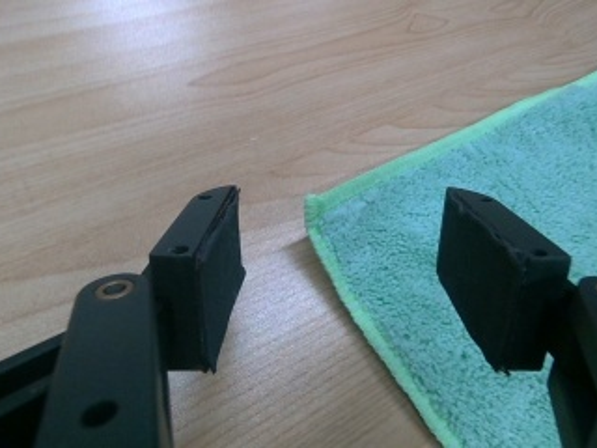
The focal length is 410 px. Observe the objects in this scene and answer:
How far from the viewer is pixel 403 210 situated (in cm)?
15.4

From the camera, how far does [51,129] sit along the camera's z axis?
0.152m

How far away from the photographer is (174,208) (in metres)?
0.144

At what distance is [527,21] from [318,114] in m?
0.171

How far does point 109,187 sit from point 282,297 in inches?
2.83

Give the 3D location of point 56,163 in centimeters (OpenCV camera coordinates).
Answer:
(-8.5, -2.1, 14.5)

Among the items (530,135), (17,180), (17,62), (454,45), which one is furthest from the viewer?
(454,45)

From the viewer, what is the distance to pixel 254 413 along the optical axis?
0.384ft

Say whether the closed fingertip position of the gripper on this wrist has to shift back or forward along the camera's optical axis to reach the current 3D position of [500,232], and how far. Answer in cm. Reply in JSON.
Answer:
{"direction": "back", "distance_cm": 2.6}

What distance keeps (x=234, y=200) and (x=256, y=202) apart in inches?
1.85

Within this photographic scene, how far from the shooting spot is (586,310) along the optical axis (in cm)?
6.5

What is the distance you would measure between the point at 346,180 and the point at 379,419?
0.087 metres

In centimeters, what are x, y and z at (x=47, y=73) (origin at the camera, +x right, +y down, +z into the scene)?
(-9.9, -6.0, 16.4)

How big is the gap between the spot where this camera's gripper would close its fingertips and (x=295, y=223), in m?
0.043

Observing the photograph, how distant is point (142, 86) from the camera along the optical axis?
0.553ft

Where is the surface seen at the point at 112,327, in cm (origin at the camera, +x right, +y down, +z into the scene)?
(-2.9, 1.6, 6.5)

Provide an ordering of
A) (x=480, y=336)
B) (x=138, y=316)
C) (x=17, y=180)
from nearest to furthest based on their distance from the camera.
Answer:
(x=138, y=316), (x=480, y=336), (x=17, y=180)

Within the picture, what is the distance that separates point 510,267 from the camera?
76 mm

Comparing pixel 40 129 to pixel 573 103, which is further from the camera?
pixel 573 103

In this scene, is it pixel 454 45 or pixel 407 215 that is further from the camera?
pixel 454 45

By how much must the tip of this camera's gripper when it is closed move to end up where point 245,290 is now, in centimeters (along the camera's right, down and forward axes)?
(-2.7, 2.6, 2.7)

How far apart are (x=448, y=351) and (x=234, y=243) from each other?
83 millimetres

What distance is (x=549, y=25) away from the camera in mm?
249

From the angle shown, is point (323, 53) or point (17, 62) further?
point (323, 53)

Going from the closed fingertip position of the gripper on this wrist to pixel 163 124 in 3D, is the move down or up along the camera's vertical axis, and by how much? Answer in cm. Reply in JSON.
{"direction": "up", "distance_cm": 3.5}

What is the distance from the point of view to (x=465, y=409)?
0.126 m

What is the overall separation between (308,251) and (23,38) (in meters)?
0.148
